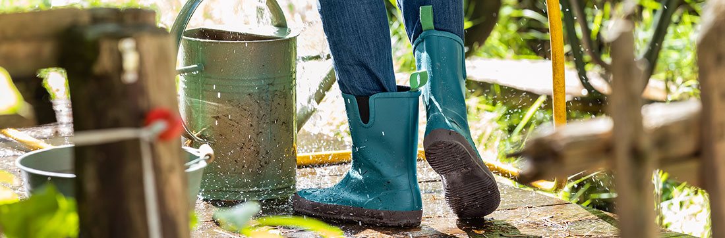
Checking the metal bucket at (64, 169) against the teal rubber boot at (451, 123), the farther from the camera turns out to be the teal rubber boot.
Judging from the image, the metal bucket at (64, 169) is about 31.9 centimeters long.
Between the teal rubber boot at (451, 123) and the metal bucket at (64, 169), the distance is 77.1 centimeters.
